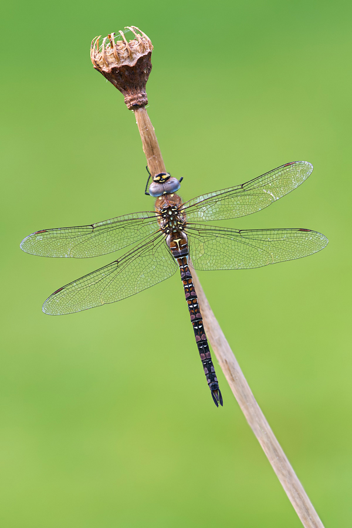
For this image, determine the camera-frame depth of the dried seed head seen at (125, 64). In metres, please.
Approximately 0.138 m.
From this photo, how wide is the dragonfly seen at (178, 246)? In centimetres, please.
Maybe 8.5 cm.
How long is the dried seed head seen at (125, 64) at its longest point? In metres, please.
I'd say 0.019 m.
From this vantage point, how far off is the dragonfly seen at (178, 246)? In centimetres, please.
Its depth is about 17.1 cm.
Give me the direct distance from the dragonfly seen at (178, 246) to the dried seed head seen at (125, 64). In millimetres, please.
The distance is about 55 mm.
